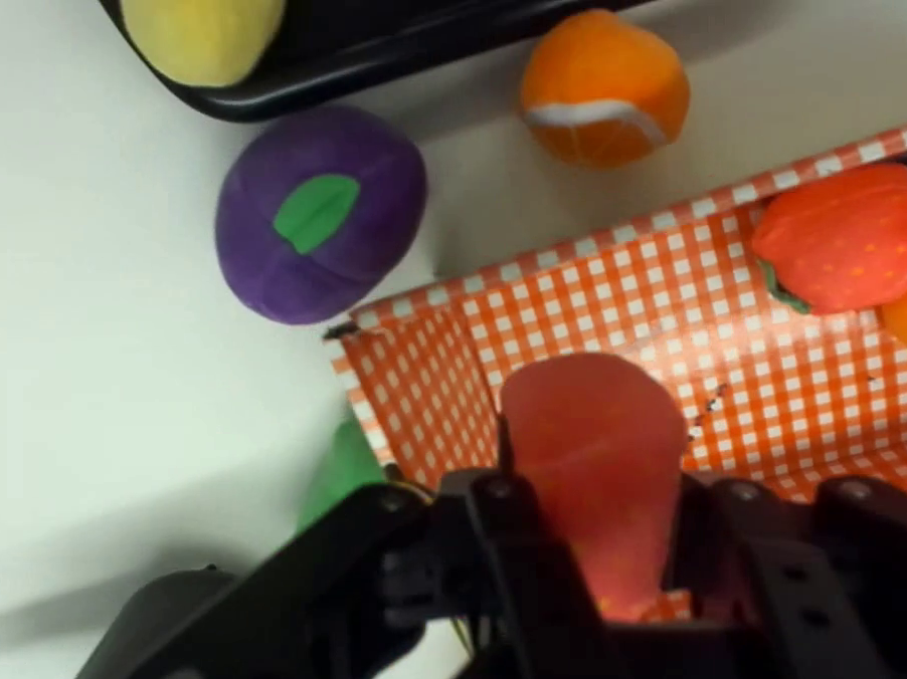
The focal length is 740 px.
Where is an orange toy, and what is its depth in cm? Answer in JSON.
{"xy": [603, 83], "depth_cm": 22.9}
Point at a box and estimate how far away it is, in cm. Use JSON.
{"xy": [813, 403], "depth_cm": 31.4}
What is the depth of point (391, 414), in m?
0.225
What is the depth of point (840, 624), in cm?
8.7
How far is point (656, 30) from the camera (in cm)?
27.0
